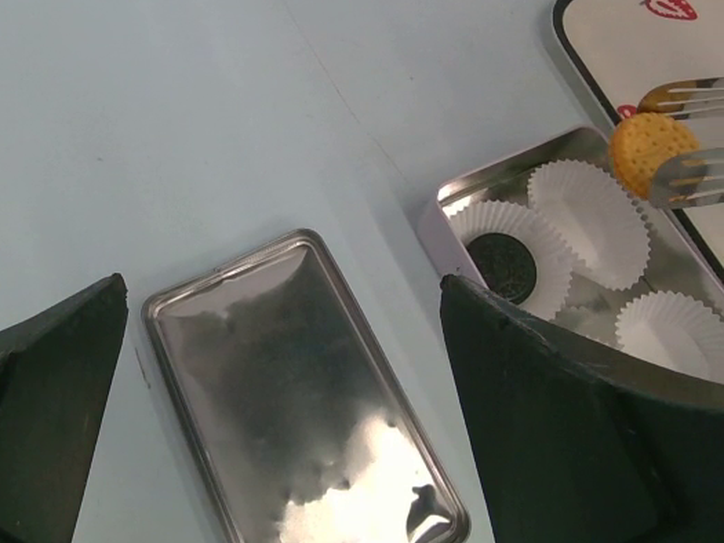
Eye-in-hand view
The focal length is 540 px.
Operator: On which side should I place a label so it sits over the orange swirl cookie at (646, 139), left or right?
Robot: right
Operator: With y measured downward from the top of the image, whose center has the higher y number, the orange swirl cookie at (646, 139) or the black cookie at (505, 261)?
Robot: the black cookie
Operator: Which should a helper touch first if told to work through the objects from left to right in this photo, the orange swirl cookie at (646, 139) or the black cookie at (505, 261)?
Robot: the black cookie
